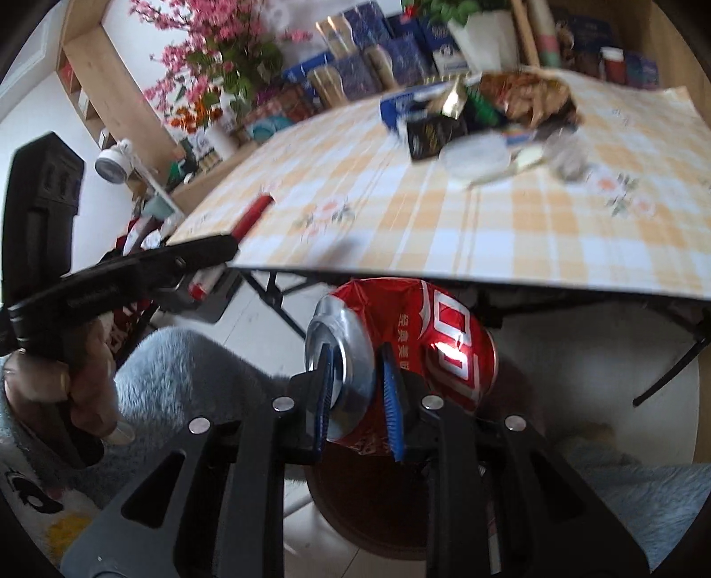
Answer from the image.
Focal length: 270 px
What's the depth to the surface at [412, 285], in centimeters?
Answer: It's 14.6 cm away.
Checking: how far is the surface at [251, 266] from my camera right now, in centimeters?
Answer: 26.1 cm from the camera.
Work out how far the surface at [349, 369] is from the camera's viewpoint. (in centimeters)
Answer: I'd estimate 10.3 cm.
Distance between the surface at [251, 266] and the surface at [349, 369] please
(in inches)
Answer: ~7.7 in
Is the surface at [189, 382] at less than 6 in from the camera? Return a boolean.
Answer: False
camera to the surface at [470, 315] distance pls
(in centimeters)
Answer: 14.5 cm.
